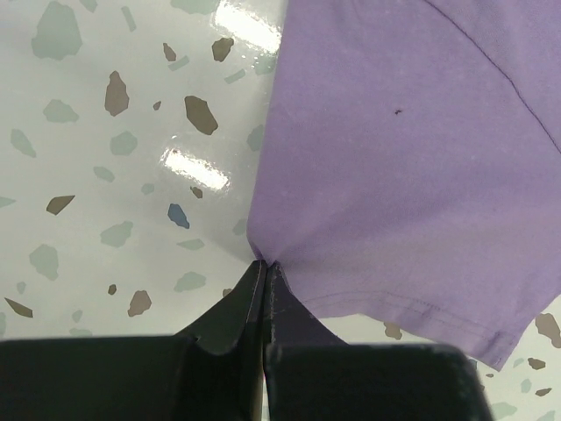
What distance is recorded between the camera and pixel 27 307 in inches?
8.11

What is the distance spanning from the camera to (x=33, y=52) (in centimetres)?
16.3

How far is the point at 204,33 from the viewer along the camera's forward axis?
0.161 m

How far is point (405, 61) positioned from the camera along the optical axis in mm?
163

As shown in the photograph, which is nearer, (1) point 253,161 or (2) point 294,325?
(2) point 294,325

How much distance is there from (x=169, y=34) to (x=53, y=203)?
0.364 ft

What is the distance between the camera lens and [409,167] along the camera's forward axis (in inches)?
6.89

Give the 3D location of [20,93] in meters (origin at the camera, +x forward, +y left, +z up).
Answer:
(0.169, 0.133, 0.060)

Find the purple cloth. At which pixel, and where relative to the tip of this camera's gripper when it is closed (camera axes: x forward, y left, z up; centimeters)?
[404, 158], offset (2.6, -6.9, 5.2)

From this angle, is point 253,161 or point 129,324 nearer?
point 253,161

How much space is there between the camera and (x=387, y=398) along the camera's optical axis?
1.17 inches

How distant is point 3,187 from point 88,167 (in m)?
0.049

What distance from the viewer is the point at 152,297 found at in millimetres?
204

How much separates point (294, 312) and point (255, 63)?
0.125m

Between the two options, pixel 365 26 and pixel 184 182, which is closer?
pixel 365 26

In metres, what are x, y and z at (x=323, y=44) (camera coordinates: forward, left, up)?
(0.161, -0.017, 0.080)

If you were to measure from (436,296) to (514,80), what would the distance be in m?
0.122

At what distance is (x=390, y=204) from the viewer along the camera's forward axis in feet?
0.587
